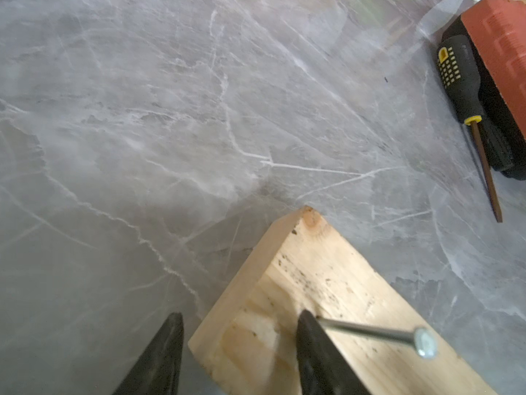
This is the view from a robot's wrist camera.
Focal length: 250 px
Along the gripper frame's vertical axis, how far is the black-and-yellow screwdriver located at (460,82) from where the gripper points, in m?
Up: 0.064 m.
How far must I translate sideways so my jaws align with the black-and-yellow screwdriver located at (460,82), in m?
Right: 0.236 m.
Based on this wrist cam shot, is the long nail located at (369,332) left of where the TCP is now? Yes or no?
No.
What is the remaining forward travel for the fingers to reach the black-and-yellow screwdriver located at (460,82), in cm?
21.6 cm.
